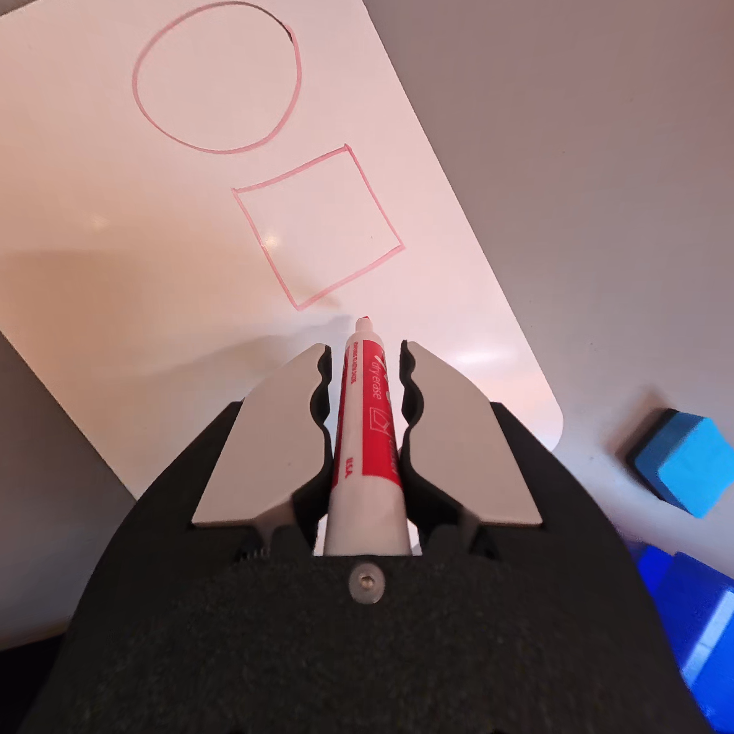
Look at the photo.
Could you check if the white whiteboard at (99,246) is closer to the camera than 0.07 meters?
no
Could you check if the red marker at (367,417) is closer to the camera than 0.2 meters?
yes
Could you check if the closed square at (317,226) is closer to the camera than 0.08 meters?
no
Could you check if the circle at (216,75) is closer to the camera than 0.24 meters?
yes
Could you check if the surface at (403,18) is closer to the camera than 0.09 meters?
no
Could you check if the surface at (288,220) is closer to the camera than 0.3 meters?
yes
